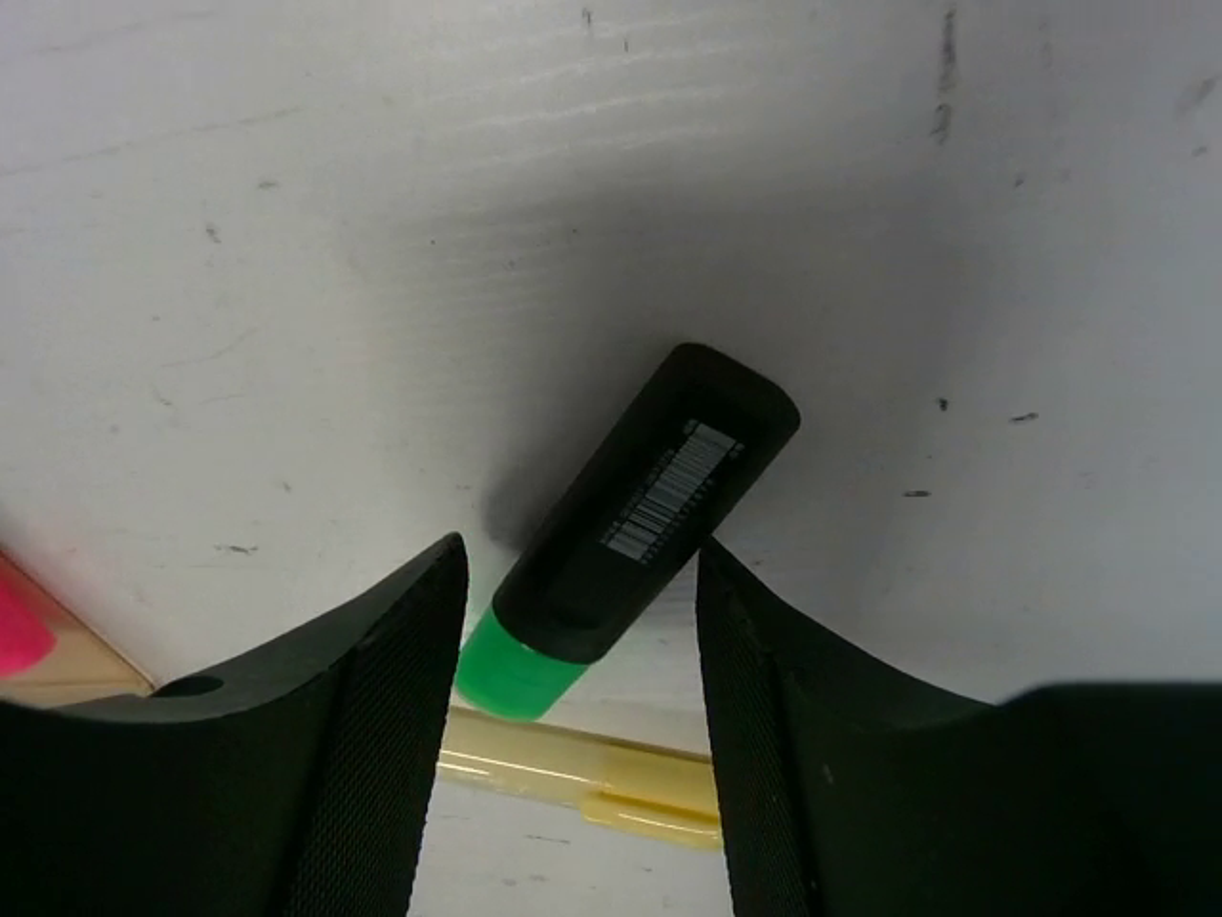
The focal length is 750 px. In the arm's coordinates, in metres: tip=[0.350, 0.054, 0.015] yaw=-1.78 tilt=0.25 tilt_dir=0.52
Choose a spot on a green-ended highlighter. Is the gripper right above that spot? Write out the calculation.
Green-ended highlighter: at (640, 526)
Spot straight below the gripper: (579, 553)
Gap right in the picture ≈ 0.013 m
Gap up in the picture ≈ 0.017 m
Picture right, in the arm's axes = (cos(yaw), sin(yaw)) = (cos(-1.78), sin(-1.78)) = (-0.208, -0.978)
Picture up, in the arm's axes = (-sin(yaw), cos(yaw)) = (0.978, -0.208)
Move = gap right * picture right + gap up * picture up = 0.013 * (-0.208, -0.978) + 0.017 * (0.978, -0.208) = (0.014, -0.016) m
Goal = tip + move = (0.350, 0.054) + (0.014, -0.016) = (0.364, 0.038) m
Distance to move = sqrt(0.014^2 + (-0.016)^2) = 0.021 m
Lined up (within 0.02 m)? 0.021 >= 0.02, so no
